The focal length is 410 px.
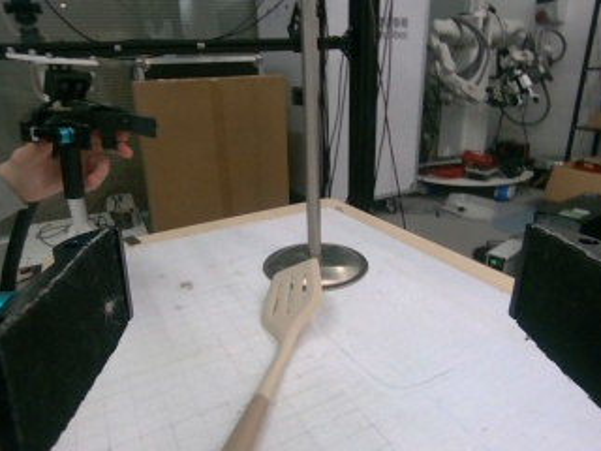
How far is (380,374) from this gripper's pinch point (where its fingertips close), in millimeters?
299

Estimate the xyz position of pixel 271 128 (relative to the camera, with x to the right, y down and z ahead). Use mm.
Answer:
(-152, -495, 2088)

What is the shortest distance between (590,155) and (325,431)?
3.58 m

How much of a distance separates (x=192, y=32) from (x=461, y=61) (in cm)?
182.6

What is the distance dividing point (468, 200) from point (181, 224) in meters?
1.89

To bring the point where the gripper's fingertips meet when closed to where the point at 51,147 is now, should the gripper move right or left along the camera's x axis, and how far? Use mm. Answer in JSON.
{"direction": "left", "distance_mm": 294}

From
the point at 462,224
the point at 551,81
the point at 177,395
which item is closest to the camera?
the point at 177,395

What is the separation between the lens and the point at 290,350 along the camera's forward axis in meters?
0.40

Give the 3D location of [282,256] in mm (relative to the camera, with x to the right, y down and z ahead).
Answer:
(-27, 46, 608)

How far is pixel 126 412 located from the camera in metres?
0.34

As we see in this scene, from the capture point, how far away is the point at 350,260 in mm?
584

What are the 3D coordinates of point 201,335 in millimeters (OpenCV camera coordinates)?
(-107, 119, 437)

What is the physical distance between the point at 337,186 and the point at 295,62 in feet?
3.06

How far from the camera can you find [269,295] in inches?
18.86

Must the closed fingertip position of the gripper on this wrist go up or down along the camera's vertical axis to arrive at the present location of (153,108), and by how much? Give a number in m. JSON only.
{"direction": "up", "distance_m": 0.542}

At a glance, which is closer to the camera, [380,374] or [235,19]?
[380,374]

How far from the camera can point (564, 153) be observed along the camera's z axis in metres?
3.17

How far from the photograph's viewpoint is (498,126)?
11.684 ft

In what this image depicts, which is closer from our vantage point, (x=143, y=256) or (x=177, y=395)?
(x=177, y=395)

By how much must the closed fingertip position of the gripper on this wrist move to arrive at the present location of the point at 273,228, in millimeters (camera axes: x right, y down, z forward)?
(-52, -1, 618)

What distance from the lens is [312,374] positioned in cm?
37.6

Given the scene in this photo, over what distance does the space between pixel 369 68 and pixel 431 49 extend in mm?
1593

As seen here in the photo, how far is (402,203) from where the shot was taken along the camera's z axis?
2.88 metres

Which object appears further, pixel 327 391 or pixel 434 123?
pixel 434 123

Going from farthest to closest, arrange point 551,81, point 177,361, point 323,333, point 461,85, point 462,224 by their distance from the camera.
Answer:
point 551,81
point 461,85
point 462,224
point 323,333
point 177,361

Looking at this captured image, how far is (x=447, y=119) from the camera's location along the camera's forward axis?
3210 millimetres

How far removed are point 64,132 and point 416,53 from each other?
2.43m
